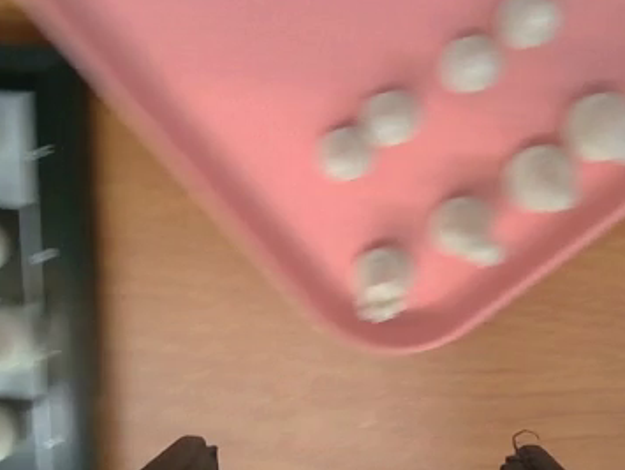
Question: Please determine how far apart the spot at pixel (291, 76) and the spot at pixel (312, 242) are. (in cm) Answer in JSON.
Answer: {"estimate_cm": 5.1}

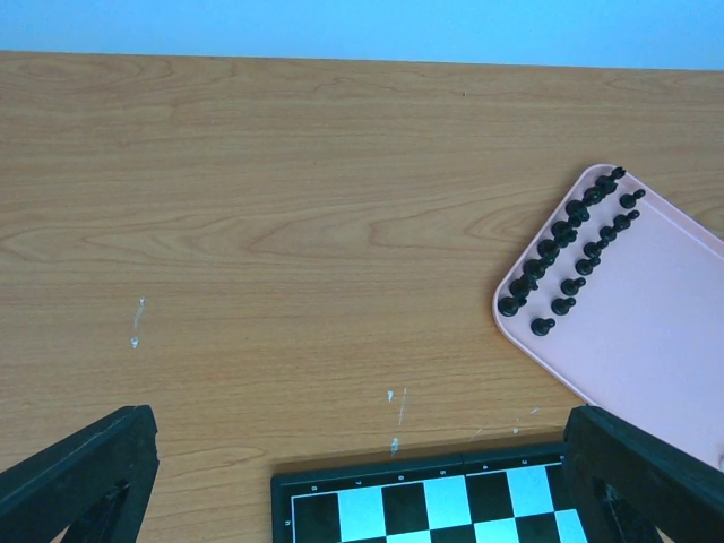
Question: Please determine how far apart the spot at pixel (580, 470) and the spot at pixel (17, 266) are. (in cm) Answer in JSON.
Answer: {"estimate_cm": 41.5}

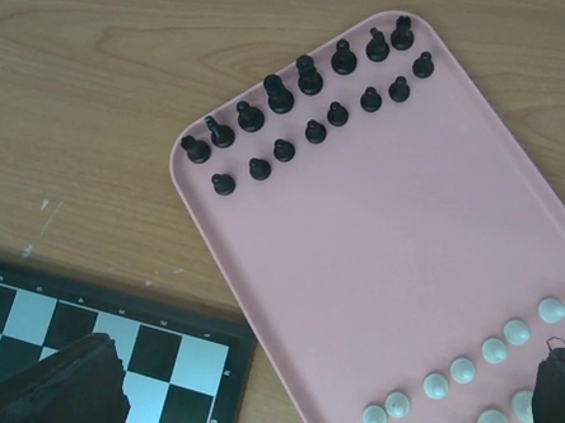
Question: Please determine how far apart the spot at pixel (304, 5) and the spot at pixel (509, 48) are. (in cm) Answer in JSON.
Answer: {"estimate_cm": 16.1}

